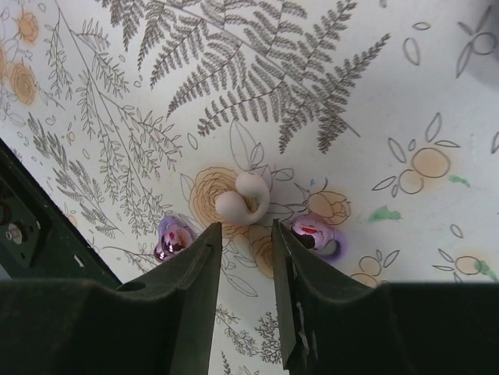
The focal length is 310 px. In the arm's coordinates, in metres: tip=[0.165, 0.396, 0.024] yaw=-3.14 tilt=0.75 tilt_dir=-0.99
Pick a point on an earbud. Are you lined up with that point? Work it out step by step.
Earbud: pixel (231, 207)
Going straight down, the gripper lands at: (252, 226)
Offset right in the picture ~ -0.008 m
Offset up in the picture ~ 0.011 m
Picture right, in the arm's axes = (cos(yaw), sin(yaw)) = (cos(-3.14), sin(-3.14)) = (-1.000, -0.002)
Picture up, in the arm's axes = (-sin(yaw), cos(yaw)) = (0.002, -1.000)
Move = offset right * picture right + offset up * picture up = -0.008 * (-1.000, -0.002) + 0.011 * (0.002, -1.000) = (0.008, -0.011) m
Goal = tip + move = (0.165, 0.396) + (0.008, -0.011) = (0.173, 0.385) m
Length of the move = sqrt(0.008**2 + (-0.011)**2) = 0.014 m
Lined up (within 0.02 m)? 0.014 < 0.02, so yes
